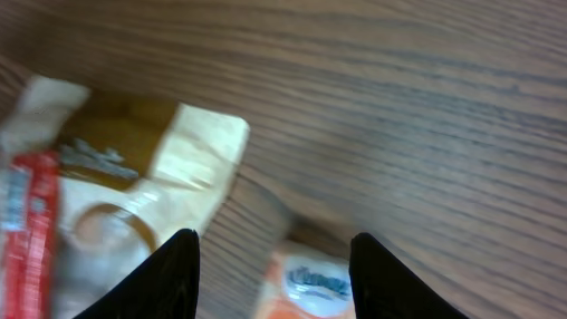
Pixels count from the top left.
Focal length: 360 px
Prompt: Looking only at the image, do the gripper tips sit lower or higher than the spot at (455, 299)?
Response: Higher

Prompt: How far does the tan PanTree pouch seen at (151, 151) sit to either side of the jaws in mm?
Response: Left by 73 millimetres

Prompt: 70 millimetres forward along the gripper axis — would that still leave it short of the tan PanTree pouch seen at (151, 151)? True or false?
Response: True

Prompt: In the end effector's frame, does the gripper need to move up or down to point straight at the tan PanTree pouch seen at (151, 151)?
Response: Down

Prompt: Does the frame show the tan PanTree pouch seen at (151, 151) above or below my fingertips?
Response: Above

